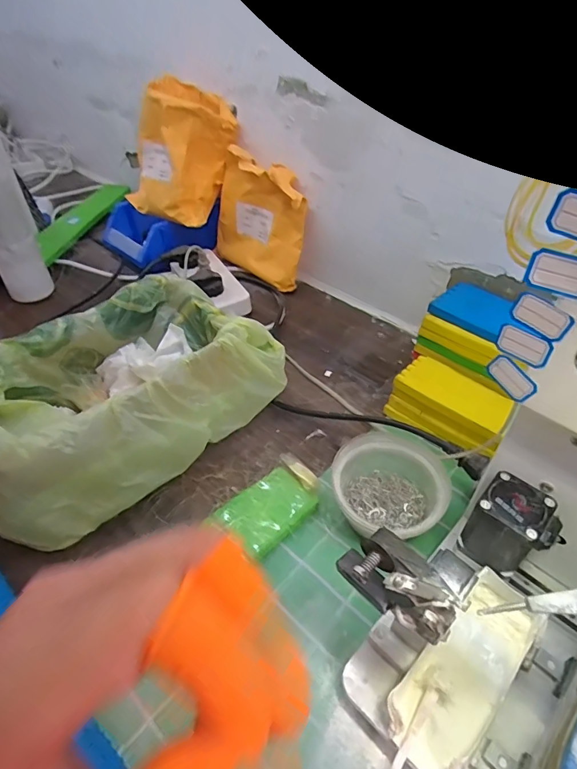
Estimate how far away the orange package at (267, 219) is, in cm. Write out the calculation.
Edges: (232, 145), (290, 292)
True span ≈ 23.9 cm
Span in pixels = sqrt((290 - 232)^2 + (292 - 145)^2) = 158 px
Focal length ≈ 450 px
Distance = focal length * true span / span in pixels = 450 * 23.9 / 158 = 68.1 cm
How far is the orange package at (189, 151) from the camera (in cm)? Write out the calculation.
Edges: (196, 86), (158, 217)
True span ≈ 20.7 cm
Span in pixels = sqrt((196 - 158)^2 + (217 - 86)^2) = 136 px
Distance = focal length * true span / span in pixels = 450 * 20.7 / 136 = 68.5 cm
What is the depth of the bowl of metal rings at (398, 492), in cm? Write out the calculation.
Edges: (331, 485), (452, 485)
True span ≈ 11.0 cm
Span in pixels = 452 - 331 = 121 px
Distance = focal length * true span / span in pixels = 450 * 11.0 / 121 = 40.9 cm
